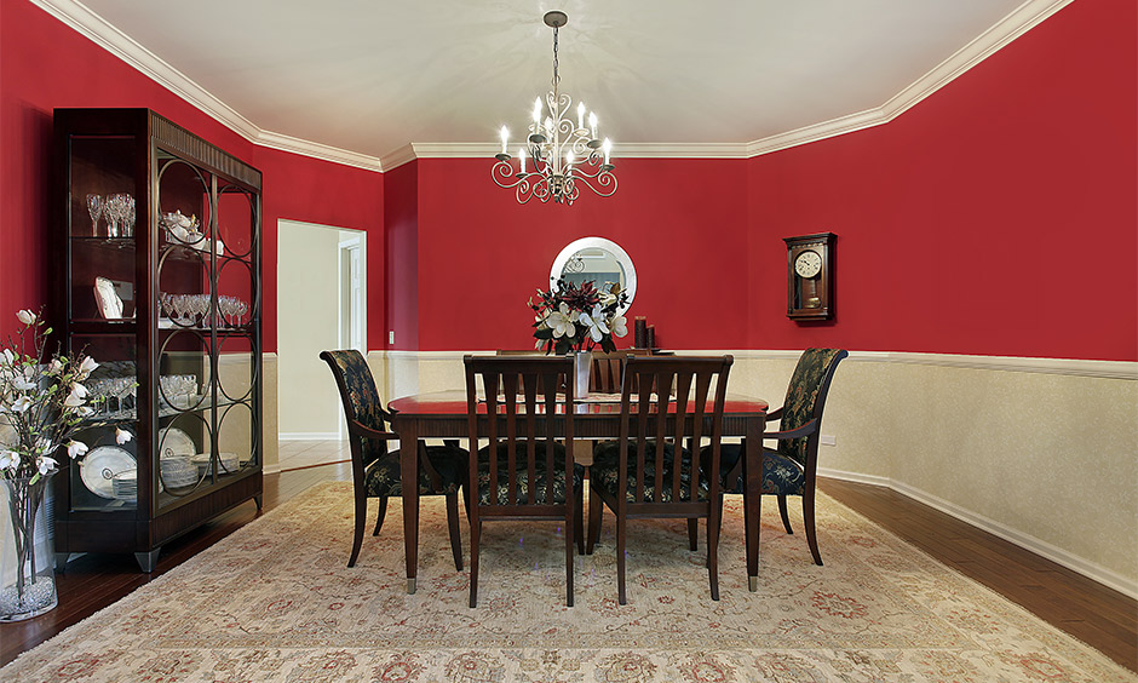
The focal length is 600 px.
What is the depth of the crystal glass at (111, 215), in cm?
273.0
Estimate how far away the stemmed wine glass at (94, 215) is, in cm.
273.2
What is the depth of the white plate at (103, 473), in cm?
269.3
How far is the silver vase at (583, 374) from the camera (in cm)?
300.8
